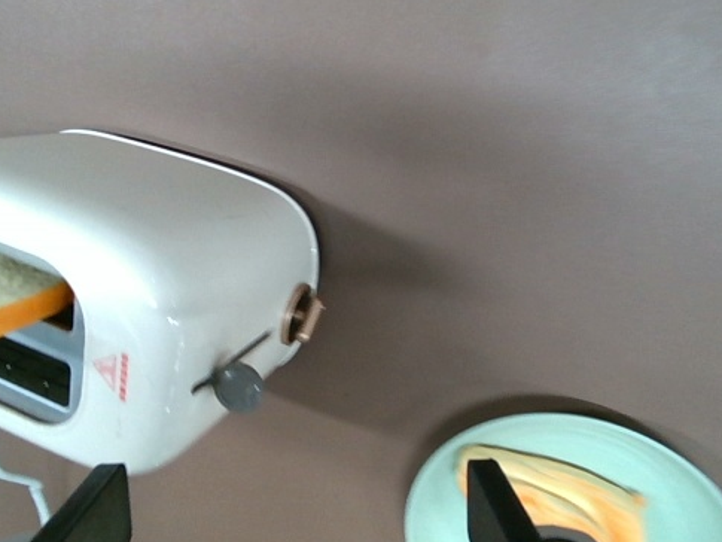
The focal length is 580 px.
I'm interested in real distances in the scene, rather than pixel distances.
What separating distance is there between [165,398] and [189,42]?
0.797 feet

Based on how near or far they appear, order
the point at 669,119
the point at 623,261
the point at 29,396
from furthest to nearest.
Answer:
the point at 623,261, the point at 669,119, the point at 29,396

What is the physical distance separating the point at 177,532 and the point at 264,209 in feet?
1.08

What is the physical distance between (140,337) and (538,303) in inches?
8.98

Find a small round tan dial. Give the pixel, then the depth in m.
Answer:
(299, 313), 0.349 m

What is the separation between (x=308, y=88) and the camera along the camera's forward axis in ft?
1.17

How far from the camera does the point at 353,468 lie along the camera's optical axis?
16.64 inches

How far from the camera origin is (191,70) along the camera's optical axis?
0.38 metres

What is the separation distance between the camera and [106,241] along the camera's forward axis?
0.24 m

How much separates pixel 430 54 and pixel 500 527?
0.28 m

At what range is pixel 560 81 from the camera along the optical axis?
31.3cm

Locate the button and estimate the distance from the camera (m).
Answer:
(237, 389), 0.256 m

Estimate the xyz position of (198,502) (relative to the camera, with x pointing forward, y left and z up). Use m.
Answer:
(0.480, 0.137, -0.195)

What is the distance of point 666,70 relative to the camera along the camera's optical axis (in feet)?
0.98

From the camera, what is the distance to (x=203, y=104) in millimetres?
380

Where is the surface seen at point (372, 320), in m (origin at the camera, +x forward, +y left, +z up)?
(0.386, -0.008, -0.033)

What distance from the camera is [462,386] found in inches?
14.92

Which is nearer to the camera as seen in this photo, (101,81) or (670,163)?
(670,163)

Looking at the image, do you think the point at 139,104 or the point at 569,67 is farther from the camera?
the point at 139,104
